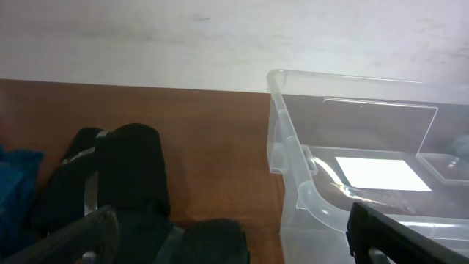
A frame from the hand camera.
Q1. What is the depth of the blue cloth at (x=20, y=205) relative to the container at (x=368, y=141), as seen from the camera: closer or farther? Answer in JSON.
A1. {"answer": "closer"}

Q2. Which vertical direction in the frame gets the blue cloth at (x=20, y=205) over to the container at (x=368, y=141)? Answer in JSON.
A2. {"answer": "up"}

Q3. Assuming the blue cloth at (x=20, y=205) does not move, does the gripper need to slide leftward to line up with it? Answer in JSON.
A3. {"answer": true}

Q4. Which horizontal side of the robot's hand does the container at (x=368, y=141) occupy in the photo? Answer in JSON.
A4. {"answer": "right"}

